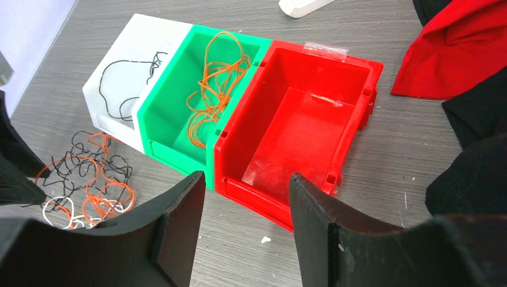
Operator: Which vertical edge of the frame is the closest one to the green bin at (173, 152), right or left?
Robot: left
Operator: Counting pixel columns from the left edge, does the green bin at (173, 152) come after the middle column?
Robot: no
